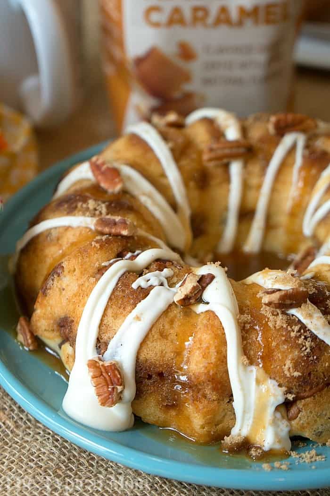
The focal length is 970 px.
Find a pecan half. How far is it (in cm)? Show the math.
Location: (106, 380)
Edge pixels: (97, 356), (113, 406)
Apparent span = √((113 - 97)² + (406 - 356)²) = 52 px
Actual span ≈ 2.7 cm
Depth = focal length × actual span / apparent span = 970 × 2.7 / 52 = 50.4 cm
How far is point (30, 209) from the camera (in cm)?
68.0
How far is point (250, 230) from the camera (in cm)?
67.8
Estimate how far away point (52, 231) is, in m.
0.592
